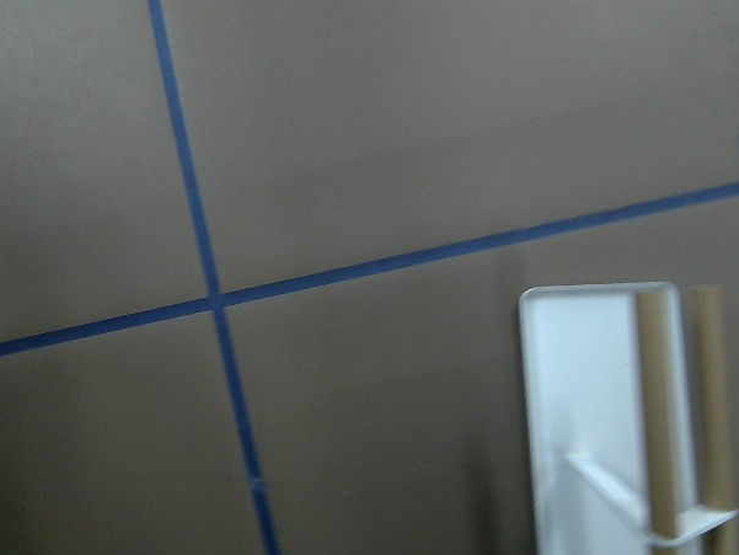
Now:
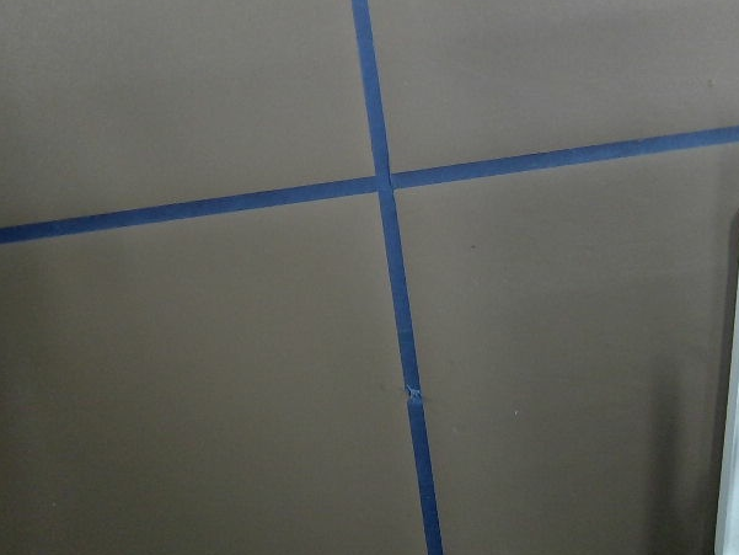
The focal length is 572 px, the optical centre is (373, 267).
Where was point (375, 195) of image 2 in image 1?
[210, 312]
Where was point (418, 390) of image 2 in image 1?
[260, 478]
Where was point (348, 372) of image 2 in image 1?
[196, 466]
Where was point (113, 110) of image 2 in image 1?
[2, 261]
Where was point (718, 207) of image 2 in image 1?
[499, 301]
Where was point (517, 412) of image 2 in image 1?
[343, 494]
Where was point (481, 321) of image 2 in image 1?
[306, 414]
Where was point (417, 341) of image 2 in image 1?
[253, 435]
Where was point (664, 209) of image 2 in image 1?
[452, 307]
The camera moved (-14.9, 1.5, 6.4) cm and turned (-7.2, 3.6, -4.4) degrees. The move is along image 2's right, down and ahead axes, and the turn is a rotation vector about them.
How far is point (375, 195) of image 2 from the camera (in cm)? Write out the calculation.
Same point in image 1: (210, 312)
Lens distortion: small
Corrected for the turn = (210, 312) rotated by (7.2, -3.6, 4.4) degrees = (170, 226)
Shift in x = 170 − 375 = -205 px
Pixels from centre = 170 − 373 = -203 px
Depth = (focal length × move right − pixels from centre × move ahead) / shift = (572 × (-14.9) − (-203) × 6.4) / (-205) = (-8522.8 − (-1299.2)) / (-205) = -7223.6 / (-205) = 35.2 cm
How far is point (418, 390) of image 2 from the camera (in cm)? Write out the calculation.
Same point in image 1: (260, 478)
Lens distortion: small
Corrected for the turn = (260, 478) rotated by (7.2, -3.6, 4.4) degrees = (214, 392)
Shift in x = 214 − 418 = -204 px
Pixels from centre = 214 − 373 = -159 px
Depth = (focal length × move right − pixels from centre × move ahead) / shift = (572 × (-14.9) − (-159) × 6.4) / (-204) = (-8522.8 − (-1017.6)) / (-204) = -7505.2 / (-204) = 36.8 cm
